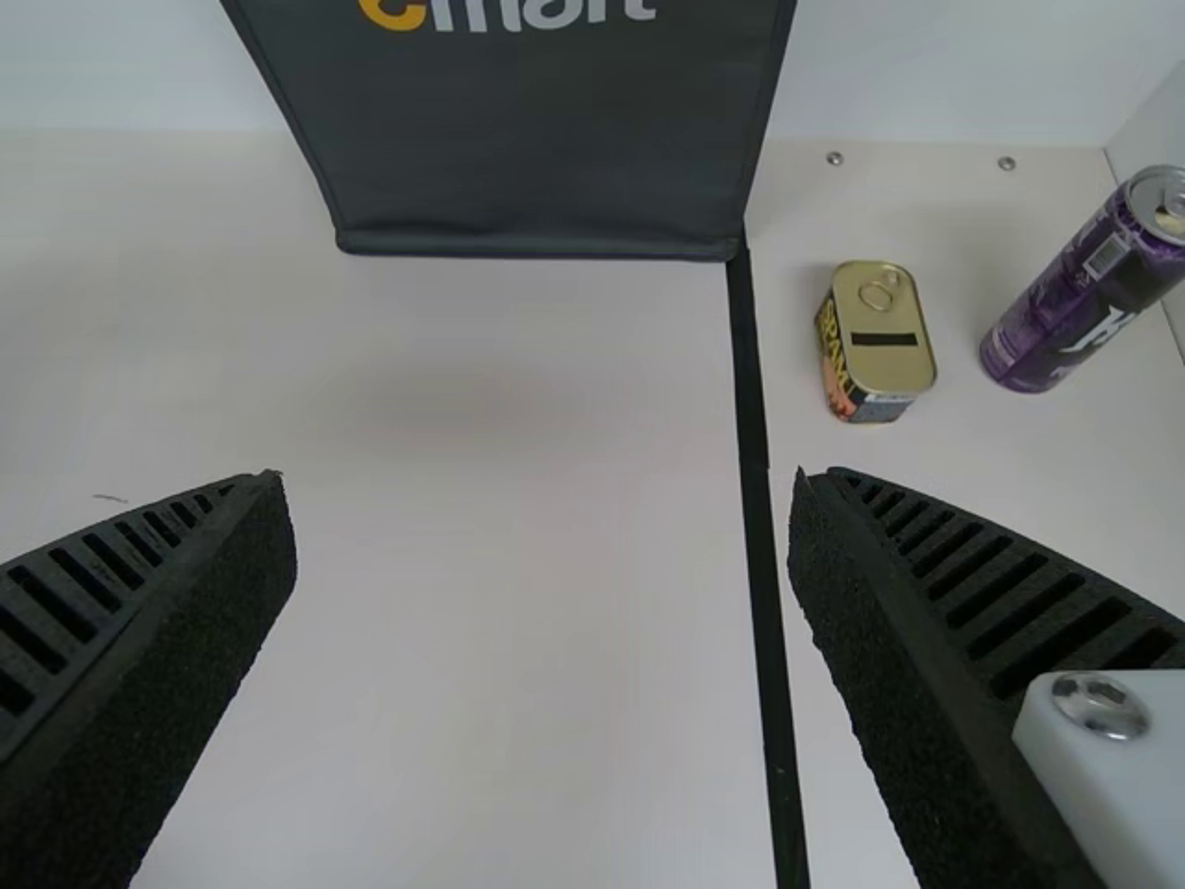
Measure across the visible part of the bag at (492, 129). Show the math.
True size ≈ 29.2 cm
Edges: (293, 129), (763, 129)
Apparent size = 763 − 293 = 470 px
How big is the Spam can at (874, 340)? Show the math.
True size ≈ 10.9 cm
Edges: (864, 262), (886, 421)
Apparent size = √((886 − 864)² + (421 − 262)²) = 161 px
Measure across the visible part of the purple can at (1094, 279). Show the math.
True size ≈ 5.4 cm
Edges: (1063, 248), (1132, 317)
Apparent size = √((1132 − 1063)² + (317 − 248)²) = 98 px
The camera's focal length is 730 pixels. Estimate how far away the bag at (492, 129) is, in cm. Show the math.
Distance = focal length × true size / apparent size = 730 × 29.2 / 470 = 45.4 cm
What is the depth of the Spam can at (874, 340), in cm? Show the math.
Distance = focal length × true size / apparent size = 730 × 10.9 / 161 = 49.4 cm
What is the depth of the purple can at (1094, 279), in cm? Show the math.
Distance = focal length × true size / apparent size = 730 × 5.4 / 98 = 40.2 cm
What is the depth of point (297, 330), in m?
0.517
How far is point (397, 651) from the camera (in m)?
0.424
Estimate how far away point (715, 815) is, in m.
0.389
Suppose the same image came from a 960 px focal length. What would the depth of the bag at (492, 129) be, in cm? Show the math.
Distance = focal length × true size / apparent size = 960 × 29.2 / 470 = 59.6 cm
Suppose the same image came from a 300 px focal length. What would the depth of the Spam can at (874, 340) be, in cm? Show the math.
Distance = focal length × true size / apparent size = 300 × 10.9 / 161 = 20.3 cm
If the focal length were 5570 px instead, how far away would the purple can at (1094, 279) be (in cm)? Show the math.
Distance = focal length × true size / apparent size = 5570 × 5.4 / 98 = 306.9 cm
